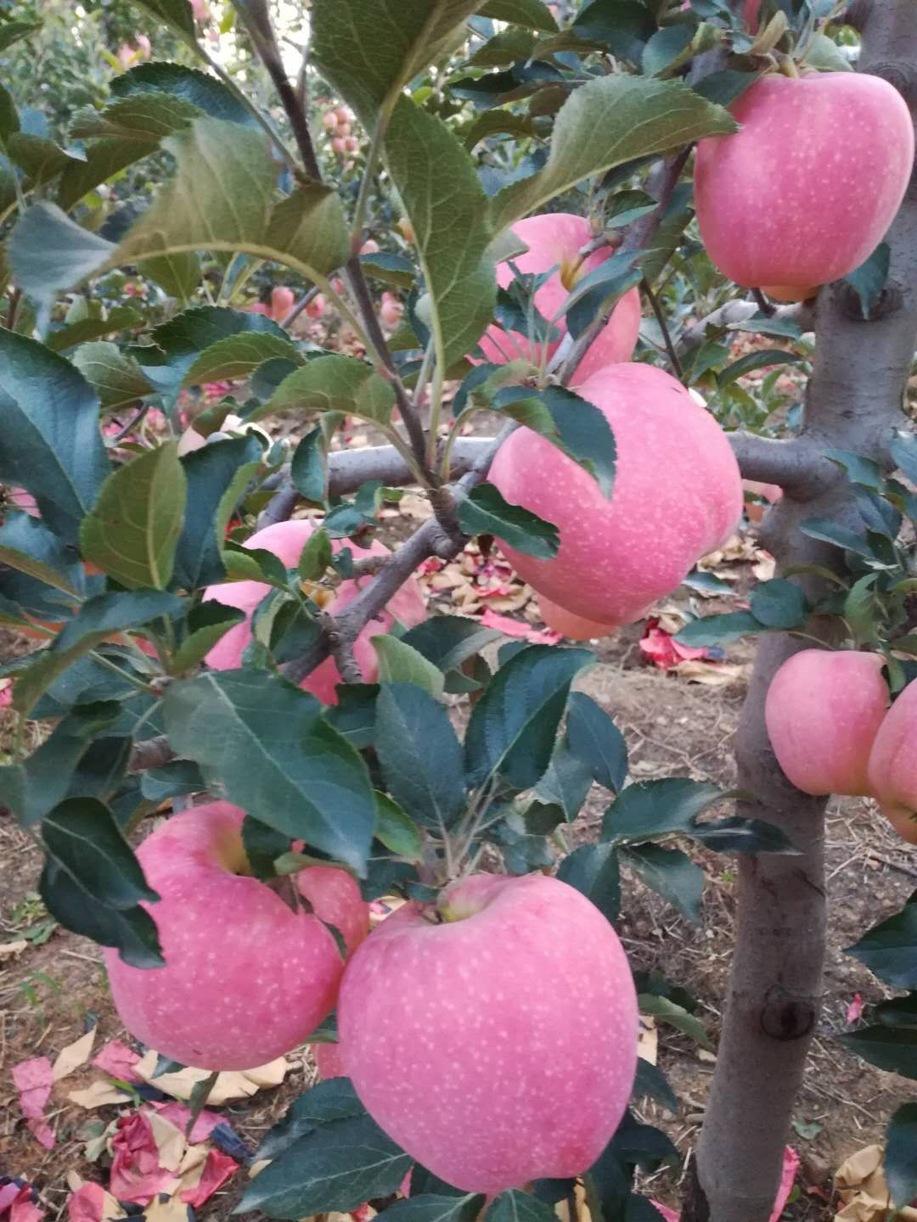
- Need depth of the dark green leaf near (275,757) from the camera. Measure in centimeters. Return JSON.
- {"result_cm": 36.0}
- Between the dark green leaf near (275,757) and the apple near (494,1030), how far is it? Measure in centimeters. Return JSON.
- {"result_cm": 10.3}
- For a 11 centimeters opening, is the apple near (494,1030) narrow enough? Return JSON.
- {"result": true}
